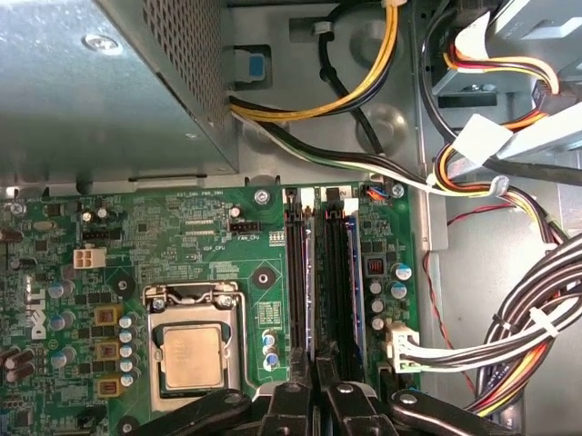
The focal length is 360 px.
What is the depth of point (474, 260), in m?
0.21
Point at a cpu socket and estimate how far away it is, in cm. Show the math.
Position in the image: (193, 349)
Opposite edges: (148, 349), (238, 343)
Apparent span = √((238 - 148)² + (349 - 343)²) = 90 px
Physical span ≈ 4.6 cm
Distance = focal length × physical span / apparent span = 360 × 4.6 / 90 = 18.4 cm
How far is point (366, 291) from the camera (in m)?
0.18
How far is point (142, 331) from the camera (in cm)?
18.7
